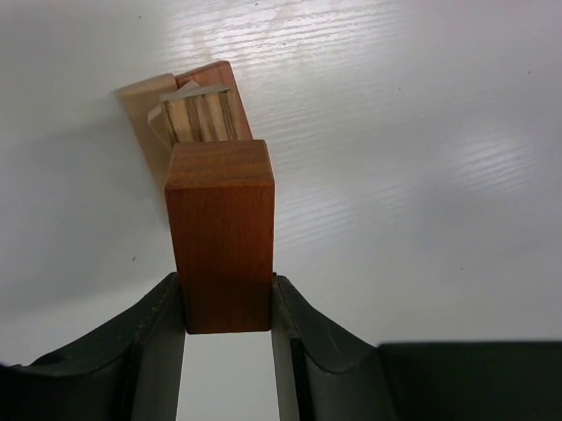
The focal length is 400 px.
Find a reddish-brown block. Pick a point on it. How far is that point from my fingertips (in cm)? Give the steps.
Where the fingertips would meet: pixel (227, 280), depth ≈ 14.9 cm
Reddish-brown block: pixel (220, 181), depth ≈ 11.3 cm
Ahead = object depth - fingertip depth = 11.3 - 14.9 = -3.6 cm
Right of the fingertips ≈ -0.1 cm
Down from the fingertips ≈ -3.2 cm
Distance = √(ahead² + right² + down²) = √((-3.6)² + (-0.1)² + (-3.2)²) = 4.8 cm
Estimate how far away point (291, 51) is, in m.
0.227
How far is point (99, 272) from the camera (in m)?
0.254
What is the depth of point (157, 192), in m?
0.242
